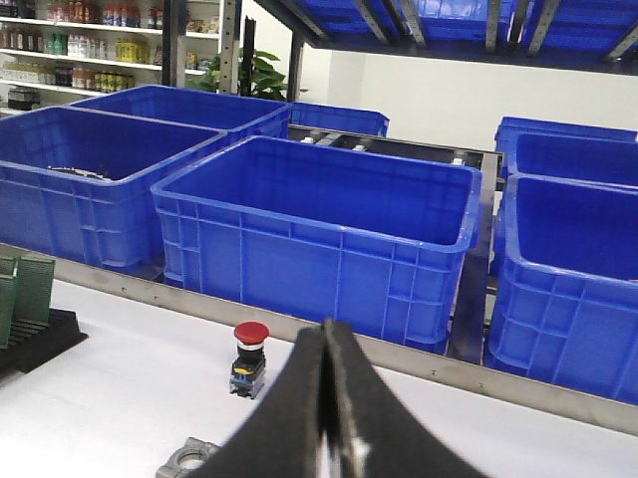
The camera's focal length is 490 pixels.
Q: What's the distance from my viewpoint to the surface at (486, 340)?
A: 586mm
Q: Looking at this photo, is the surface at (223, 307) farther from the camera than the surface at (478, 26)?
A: no
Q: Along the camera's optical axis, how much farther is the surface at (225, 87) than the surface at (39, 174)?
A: 477mm
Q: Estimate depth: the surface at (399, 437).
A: 70mm
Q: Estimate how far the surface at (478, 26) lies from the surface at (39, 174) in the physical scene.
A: 1042mm
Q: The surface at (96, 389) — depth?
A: 524mm
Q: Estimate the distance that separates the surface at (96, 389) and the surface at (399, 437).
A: 539mm
